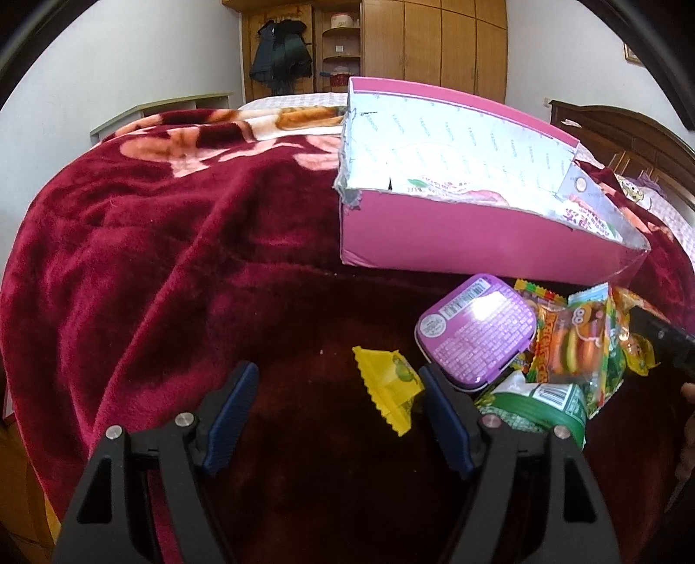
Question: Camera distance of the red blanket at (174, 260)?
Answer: about 13.4 cm

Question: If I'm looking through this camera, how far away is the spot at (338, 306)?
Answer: about 13.4 cm

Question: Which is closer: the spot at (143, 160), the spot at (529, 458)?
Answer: the spot at (529, 458)

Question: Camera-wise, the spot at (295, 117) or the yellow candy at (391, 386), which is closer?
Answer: the yellow candy at (391, 386)

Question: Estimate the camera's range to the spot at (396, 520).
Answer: about 6.7 cm

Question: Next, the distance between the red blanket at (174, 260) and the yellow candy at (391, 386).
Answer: about 13.3 cm

